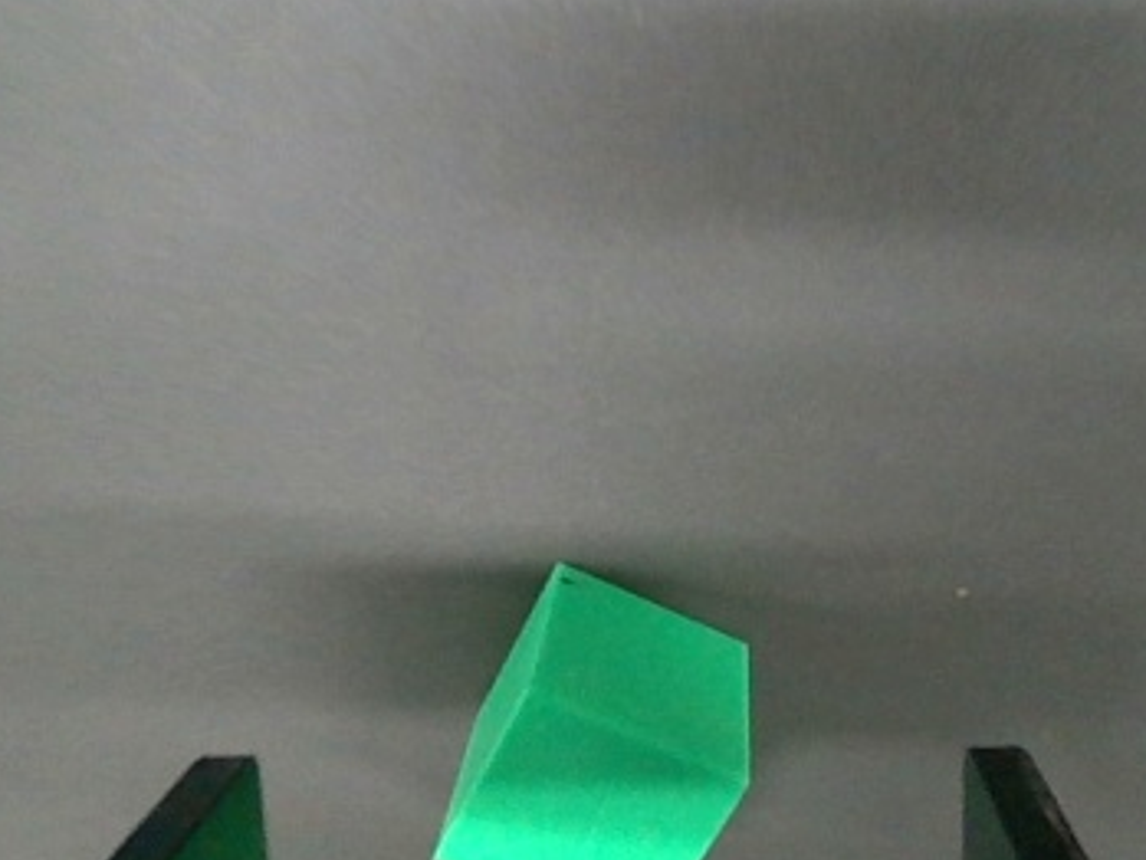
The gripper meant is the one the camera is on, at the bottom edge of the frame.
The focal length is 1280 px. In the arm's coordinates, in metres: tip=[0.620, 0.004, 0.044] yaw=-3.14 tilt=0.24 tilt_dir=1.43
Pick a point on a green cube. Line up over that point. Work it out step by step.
Green cube: at (605, 759)
Going straight down, the gripper lands at: (626, 794)
Offset right in the image ≈ -0.002 m
Offset up in the image ≈ 0.006 m
Image right, in the arm's axes = (cos(yaw), sin(yaw)) = (cos(-3.14), sin(-3.14)) = (-1.000, -0.002)
Image up, in the arm's axes = (-sin(yaw), cos(yaw)) = (0.002, -1.000)
Move = offset right × image right + offset up × image up = -0.002 × (-1.000, -0.002) + 0.006 × (0.002, -1.000) = (0.002, -0.006) m
New position = tip + move = (0.620, 0.004) + (0.002, -0.006) = (0.622, -0.002) m
Length of the move = √(0.002² + (-0.006)²) = 0.006 m
Already lined up (within 0.02 m)? 0.006 < 0.02, so yes
